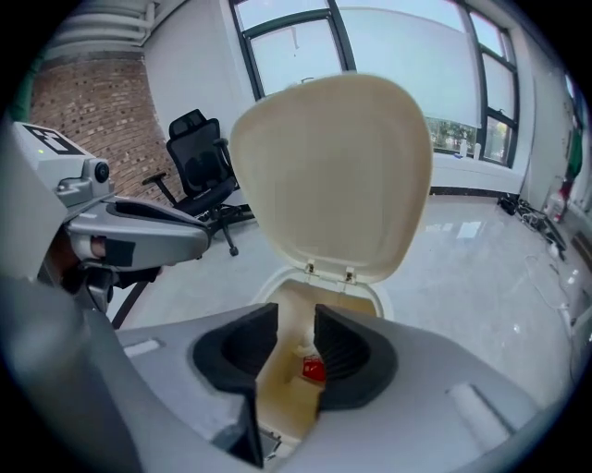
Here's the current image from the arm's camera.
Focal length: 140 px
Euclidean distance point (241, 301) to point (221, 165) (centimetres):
110
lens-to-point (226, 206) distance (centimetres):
127
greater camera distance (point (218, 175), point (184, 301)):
point (218, 175)
